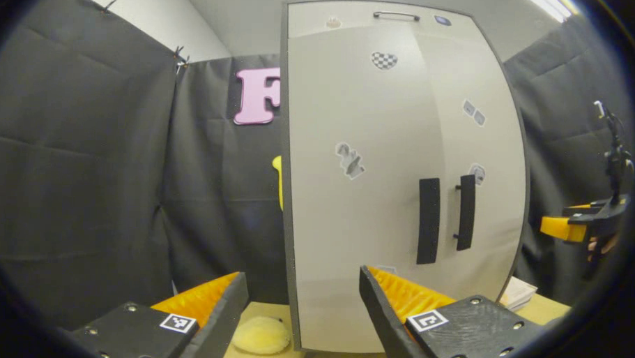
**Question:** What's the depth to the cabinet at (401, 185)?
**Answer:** Depth: 340 mm.

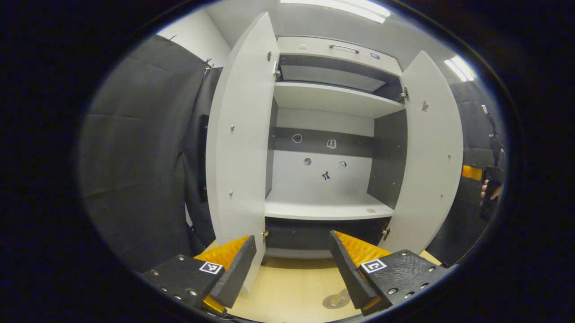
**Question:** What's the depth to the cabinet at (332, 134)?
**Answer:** Depth: 667 mm.

